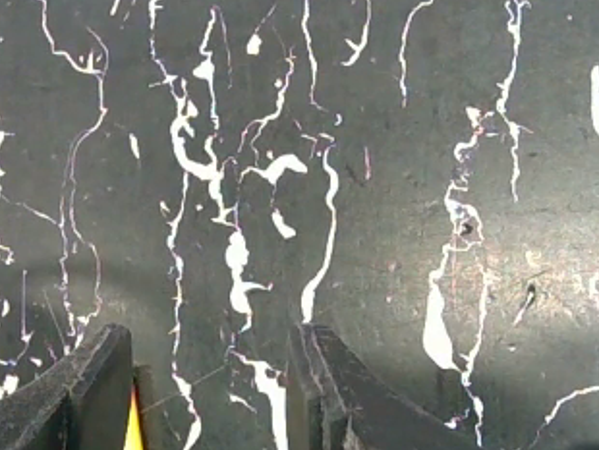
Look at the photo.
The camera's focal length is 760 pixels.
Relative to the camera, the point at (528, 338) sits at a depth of 23.7 centimetres.
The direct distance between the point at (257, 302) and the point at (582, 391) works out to 10.8 centimetres.
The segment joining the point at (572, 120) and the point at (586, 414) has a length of 8.9 centimetres.
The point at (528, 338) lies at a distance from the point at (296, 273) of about 7.8 centimetres.
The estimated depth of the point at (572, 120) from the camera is 24.2 centimetres.
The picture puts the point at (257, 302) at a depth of 26.6 centimetres.
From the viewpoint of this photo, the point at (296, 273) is 26.3 centimetres away.
